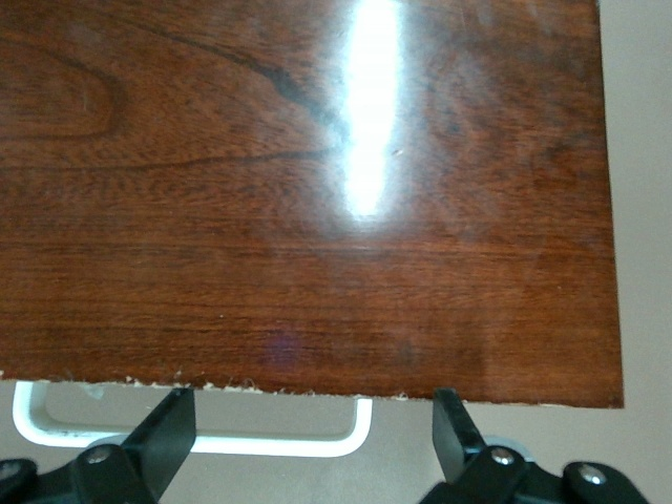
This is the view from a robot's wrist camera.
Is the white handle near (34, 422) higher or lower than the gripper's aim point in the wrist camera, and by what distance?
down by 17 mm
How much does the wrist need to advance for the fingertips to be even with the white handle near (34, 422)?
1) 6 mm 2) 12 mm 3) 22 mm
3)
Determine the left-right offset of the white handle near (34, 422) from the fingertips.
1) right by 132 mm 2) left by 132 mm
2)
